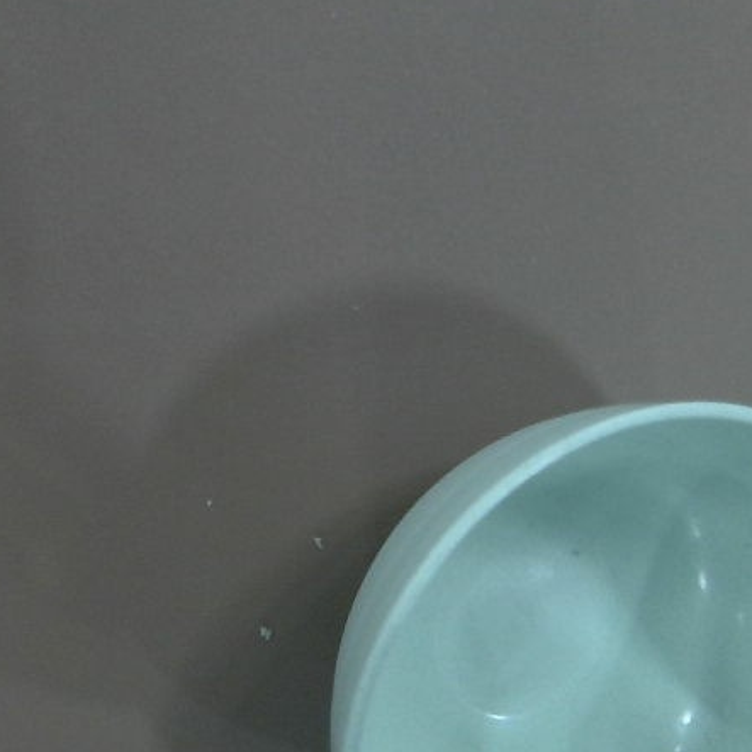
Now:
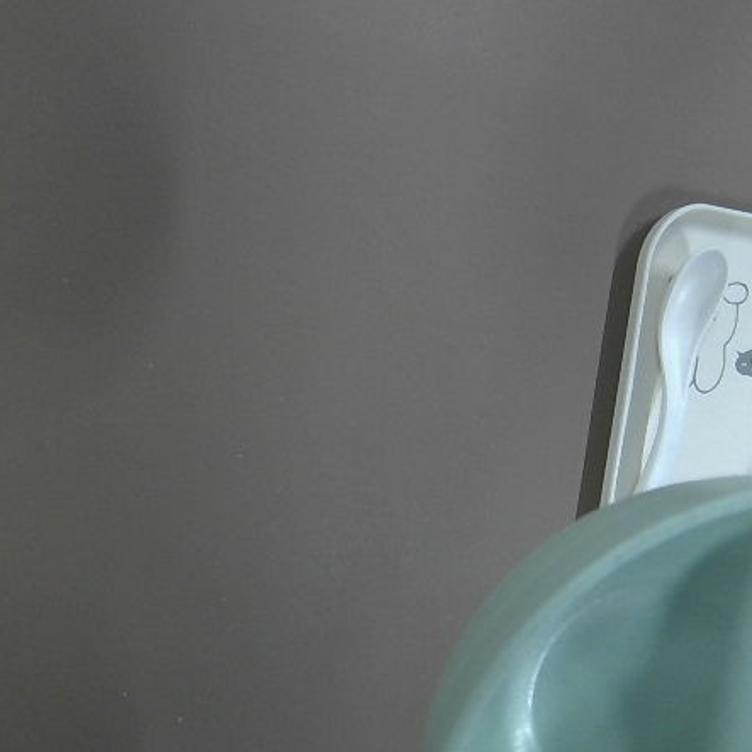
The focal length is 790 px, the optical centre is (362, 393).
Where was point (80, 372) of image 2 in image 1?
out of view
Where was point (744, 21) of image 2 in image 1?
out of view
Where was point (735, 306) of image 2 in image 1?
out of view
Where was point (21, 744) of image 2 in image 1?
[35, 612]
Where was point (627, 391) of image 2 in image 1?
out of view
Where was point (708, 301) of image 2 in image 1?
out of view
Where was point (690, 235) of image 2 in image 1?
out of view
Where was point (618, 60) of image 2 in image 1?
out of view
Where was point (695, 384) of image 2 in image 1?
out of view
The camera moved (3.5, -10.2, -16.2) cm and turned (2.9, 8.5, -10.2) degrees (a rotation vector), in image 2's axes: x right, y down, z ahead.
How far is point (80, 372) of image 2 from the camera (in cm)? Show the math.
In image 1: out of view, so can't triangulate
Depth ≈ 30.3 cm
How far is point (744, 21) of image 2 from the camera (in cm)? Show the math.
In image 1: out of view, so can't triangulate
Depth ≈ 40.9 cm
